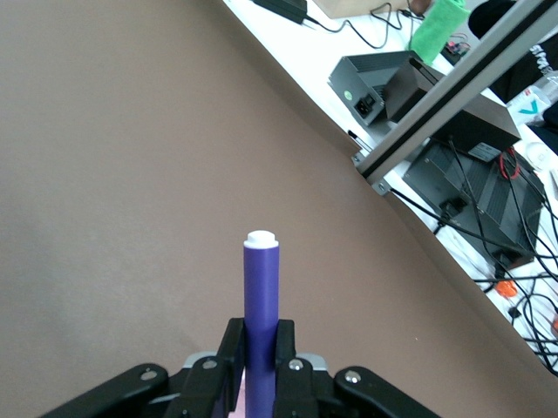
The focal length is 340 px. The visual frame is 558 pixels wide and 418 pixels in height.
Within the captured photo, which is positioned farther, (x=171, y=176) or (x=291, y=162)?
(x=291, y=162)

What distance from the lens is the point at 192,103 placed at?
442 millimetres

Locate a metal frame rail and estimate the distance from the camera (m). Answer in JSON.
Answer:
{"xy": [453, 87], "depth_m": 0.382}

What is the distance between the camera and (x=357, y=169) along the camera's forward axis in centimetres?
51.1

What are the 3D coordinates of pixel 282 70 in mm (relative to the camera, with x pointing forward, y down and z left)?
(562, -237, -2)

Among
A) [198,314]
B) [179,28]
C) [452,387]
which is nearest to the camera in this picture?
[198,314]

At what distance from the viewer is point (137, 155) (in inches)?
14.60

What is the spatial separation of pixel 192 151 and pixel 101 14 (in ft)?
0.794

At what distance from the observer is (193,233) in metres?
0.354

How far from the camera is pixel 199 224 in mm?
362

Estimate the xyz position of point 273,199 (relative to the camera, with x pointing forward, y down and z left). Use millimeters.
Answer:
(420, -16, 10)

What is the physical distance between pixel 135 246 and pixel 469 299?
453mm

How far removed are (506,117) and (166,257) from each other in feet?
1.974

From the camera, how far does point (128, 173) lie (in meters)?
0.356

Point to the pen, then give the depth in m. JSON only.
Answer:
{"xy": [261, 296], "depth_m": 0.149}

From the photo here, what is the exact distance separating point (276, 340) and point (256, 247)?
1.57 inches

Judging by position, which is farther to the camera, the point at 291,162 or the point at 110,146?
the point at 291,162

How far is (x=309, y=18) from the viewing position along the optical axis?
0.714 m

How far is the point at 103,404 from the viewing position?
0.095 meters
